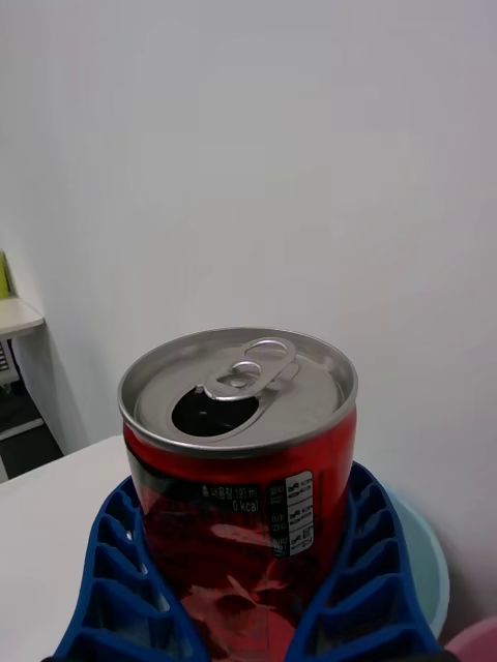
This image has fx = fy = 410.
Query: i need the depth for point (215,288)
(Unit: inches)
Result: approx. 17.0 inches
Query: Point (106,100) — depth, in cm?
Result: approx. 52.6 centimeters
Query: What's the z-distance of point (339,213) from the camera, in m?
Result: approx. 0.276 meters
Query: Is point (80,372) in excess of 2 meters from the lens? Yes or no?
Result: no
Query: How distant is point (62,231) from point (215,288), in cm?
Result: approx. 60.8 centimeters
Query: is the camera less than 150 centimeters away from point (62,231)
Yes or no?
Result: yes
